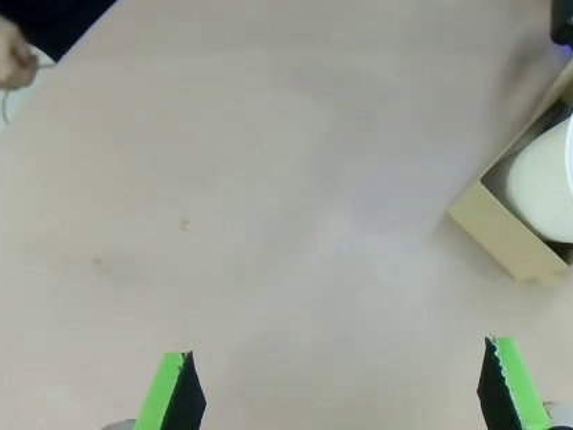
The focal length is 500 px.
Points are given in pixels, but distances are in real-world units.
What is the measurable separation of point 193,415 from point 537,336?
0.320 m

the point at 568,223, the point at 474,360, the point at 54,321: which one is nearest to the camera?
the point at 568,223

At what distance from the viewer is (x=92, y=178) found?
0.409 m

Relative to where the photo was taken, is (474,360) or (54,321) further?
(54,321)

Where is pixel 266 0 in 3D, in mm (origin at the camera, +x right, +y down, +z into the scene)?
(-21, -198, 433)

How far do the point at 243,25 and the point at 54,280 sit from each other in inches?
10.89

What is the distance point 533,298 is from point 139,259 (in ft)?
1.040

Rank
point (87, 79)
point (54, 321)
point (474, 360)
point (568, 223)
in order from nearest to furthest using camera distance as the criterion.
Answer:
point (568, 223)
point (474, 360)
point (54, 321)
point (87, 79)

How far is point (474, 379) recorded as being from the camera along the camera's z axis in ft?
1.145

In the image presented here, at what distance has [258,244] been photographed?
385 mm

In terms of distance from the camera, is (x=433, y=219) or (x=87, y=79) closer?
(x=433, y=219)

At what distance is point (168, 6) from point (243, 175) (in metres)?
0.190

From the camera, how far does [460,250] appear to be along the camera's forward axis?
0.371m

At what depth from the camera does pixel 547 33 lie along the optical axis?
1.333 ft

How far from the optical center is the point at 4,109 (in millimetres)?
1473

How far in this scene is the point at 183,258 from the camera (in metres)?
0.388

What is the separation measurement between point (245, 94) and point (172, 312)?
188 millimetres

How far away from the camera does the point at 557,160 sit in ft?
0.770

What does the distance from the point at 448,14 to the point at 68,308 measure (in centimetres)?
42.2

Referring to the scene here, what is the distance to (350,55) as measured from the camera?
0.414 metres

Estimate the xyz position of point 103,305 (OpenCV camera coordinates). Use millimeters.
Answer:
(-149, 72, 384)

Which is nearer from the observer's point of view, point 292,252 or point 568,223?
point 568,223

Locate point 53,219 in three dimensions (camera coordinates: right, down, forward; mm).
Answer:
(-204, 3, 404)
